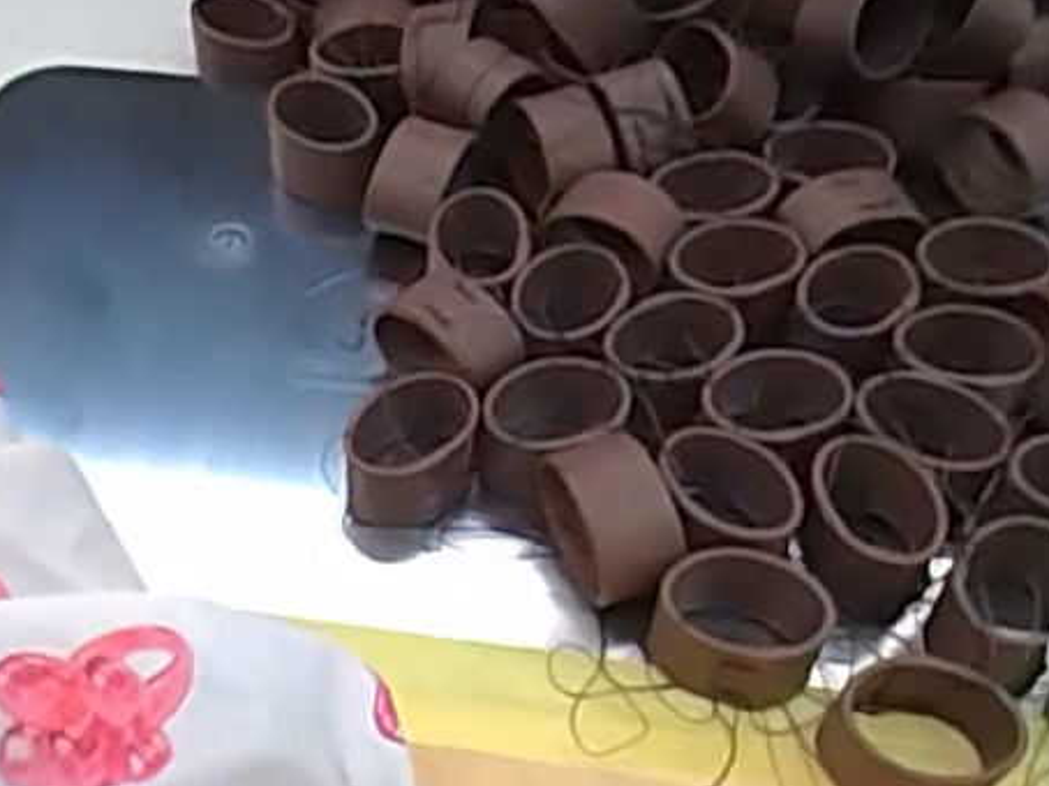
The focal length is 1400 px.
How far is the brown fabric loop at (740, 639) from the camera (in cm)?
26.6
